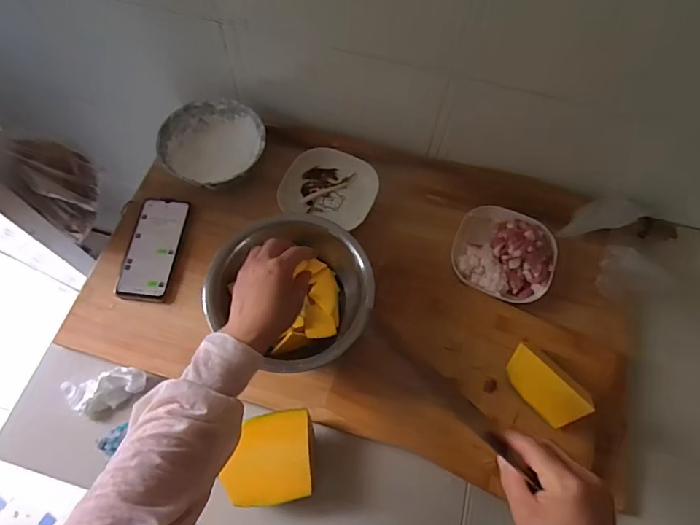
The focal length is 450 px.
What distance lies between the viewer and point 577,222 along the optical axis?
2.206 feet

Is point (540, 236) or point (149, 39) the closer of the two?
point (540, 236)

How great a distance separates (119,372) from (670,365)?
93.2cm

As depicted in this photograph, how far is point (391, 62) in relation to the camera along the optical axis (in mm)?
1161

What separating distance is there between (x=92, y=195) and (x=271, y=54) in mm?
561

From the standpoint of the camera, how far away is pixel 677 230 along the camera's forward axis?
0.687m

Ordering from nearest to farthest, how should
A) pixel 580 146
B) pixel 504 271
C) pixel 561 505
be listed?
1. pixel 561 505
2. pixel 504 271
3. pixel 580 146

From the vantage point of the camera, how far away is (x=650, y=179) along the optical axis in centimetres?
101.2

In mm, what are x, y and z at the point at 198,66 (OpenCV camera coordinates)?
(-314, -406, 925)

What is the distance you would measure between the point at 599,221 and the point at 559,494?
44.8 centimetres

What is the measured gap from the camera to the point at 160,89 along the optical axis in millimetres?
874

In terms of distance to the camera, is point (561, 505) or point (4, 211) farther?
point (4, 211)

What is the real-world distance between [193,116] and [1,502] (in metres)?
1.257

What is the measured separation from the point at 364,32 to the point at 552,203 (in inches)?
27.10

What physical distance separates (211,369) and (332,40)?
97.6 cm

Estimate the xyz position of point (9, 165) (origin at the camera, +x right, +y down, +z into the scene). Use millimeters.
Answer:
(-485, -139, 634)

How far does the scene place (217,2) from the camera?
935mm

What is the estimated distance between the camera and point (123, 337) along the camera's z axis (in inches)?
24.23

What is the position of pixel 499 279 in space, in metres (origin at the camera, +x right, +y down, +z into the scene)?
(0.213, 0.024, 0.635)

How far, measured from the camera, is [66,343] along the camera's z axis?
60.8 centimetres

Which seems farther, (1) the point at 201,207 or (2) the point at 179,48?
(2) the point at 179,48

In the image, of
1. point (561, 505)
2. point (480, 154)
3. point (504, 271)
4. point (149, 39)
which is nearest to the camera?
point (561, 505)

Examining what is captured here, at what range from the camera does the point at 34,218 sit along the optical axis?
0.647 m
